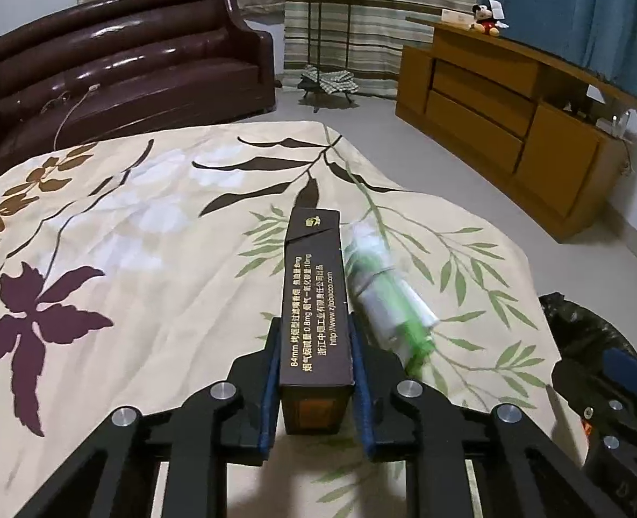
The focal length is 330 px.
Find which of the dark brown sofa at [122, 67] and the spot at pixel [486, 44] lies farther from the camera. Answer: The dark brown sofa at [122, 67]
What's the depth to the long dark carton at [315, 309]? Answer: 0.11 meters
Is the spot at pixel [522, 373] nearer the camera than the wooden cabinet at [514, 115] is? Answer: Yes
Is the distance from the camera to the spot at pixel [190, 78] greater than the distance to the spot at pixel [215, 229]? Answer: Yes
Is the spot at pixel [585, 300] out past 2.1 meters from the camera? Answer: No
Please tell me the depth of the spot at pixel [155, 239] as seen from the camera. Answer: 0.21 meters
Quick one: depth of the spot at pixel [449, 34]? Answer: 1.24 meters
